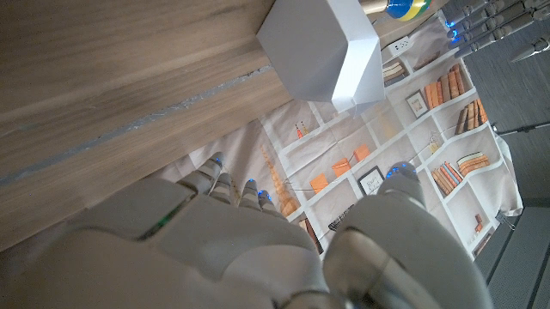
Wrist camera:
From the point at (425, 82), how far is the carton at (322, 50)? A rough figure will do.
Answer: 85 cm.
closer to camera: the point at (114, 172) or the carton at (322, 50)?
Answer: The carton at (322, 50).
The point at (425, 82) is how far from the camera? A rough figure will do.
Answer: 77 cm.
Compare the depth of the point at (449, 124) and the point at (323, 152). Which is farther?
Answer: The point at (449, 124).
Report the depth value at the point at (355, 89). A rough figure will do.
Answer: 20 cm.
